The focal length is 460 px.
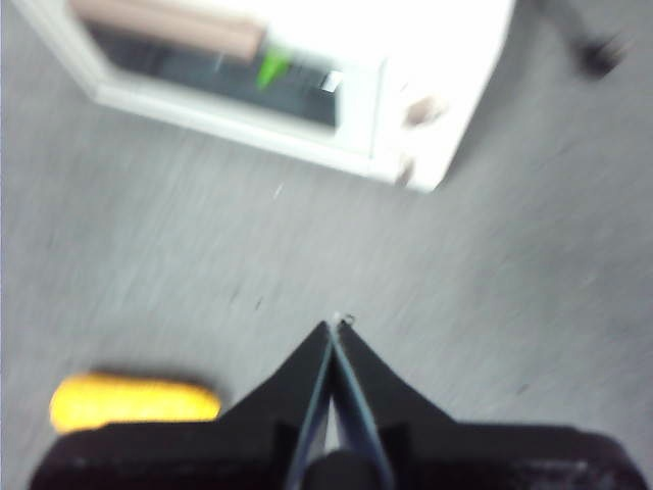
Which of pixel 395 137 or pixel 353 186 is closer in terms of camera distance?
pixel 395 137

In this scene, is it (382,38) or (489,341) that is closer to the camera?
(382,38)

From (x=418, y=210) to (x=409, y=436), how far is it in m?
0.409

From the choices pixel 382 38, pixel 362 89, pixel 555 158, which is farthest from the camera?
pixel 555 158

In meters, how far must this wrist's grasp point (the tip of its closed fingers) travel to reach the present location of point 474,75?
0.219

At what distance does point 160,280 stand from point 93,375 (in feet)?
0.320

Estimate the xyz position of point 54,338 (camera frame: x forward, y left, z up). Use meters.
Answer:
(0.419, 0.254, -0.086)

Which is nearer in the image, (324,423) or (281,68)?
(324,423)

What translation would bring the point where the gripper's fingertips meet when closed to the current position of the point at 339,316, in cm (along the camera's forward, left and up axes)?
(28.1, -0.4, -4.1)

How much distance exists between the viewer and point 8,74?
0.510 metres

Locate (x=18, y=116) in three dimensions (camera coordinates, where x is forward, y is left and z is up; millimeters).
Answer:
(493, 338, 136)

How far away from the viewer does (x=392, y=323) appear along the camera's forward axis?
0.423m

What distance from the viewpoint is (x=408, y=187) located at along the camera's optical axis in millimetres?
466

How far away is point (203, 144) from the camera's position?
482mm

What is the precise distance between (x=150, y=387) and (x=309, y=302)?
15.0 cm

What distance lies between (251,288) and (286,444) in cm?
37.6

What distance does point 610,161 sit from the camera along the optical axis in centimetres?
47.3

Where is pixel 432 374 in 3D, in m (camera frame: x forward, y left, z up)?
(0.408, -0.086, -0.116)

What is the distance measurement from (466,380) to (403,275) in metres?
0.108

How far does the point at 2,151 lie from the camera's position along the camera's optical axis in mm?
480

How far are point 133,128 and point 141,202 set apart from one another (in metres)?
0.087

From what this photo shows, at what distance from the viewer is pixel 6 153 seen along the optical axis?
0.479 meters

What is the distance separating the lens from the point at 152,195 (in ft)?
1.522

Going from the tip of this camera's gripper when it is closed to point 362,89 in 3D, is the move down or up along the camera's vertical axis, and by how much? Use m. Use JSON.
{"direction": "up", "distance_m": 0.137}

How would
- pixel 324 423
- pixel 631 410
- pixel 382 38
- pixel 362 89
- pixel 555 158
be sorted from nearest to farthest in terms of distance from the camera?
pixel 324 423 < pixel 382 38 < pixel 362 89 < pixel 631 410 < pixel 555 158

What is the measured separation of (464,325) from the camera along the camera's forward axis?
16.60 inches

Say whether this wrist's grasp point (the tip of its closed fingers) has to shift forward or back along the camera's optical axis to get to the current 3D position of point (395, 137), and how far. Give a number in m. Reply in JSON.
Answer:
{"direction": "forward", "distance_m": 0.238}
